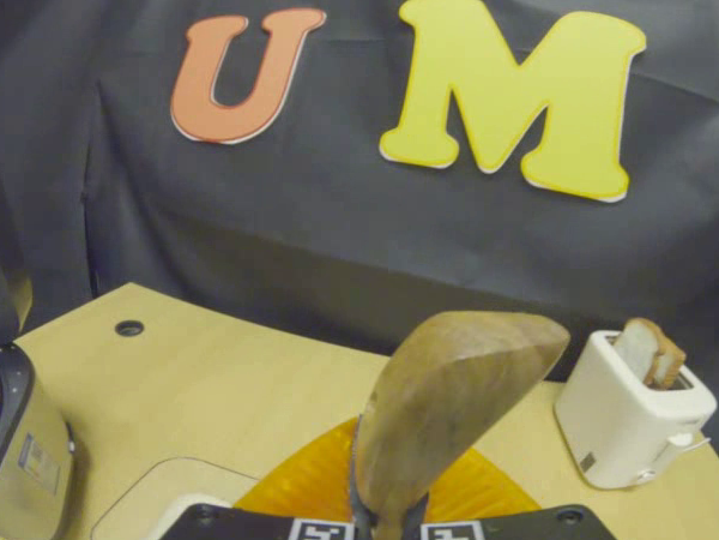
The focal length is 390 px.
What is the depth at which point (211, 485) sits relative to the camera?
329 millimetres

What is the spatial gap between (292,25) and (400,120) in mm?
287

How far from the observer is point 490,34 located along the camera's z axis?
0.437m

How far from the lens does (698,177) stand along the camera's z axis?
14.26 inches

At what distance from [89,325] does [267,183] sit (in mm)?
430

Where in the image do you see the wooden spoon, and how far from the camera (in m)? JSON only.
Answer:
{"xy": [436, 408], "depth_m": 0.075}

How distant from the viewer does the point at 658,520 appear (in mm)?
272

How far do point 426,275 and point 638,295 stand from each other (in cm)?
31.6

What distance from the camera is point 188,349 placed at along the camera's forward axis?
58.2cm

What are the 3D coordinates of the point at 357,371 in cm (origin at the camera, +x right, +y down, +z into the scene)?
(-0.3, 17.8, 59.7)

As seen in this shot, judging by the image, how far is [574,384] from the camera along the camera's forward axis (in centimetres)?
46.3

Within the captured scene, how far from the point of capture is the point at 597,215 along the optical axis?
1.471 feet

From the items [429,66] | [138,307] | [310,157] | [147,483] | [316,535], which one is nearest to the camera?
[316,535]

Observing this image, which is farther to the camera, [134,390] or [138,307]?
[138,307]

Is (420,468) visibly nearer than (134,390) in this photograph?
Yes

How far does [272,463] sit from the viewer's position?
38.2 centimetres

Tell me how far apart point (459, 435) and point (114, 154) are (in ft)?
3.024

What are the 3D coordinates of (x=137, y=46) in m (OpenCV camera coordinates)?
(-0.497, -0.556, 0.629)

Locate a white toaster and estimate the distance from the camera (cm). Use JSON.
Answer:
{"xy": [632, 408], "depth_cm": 31.4}
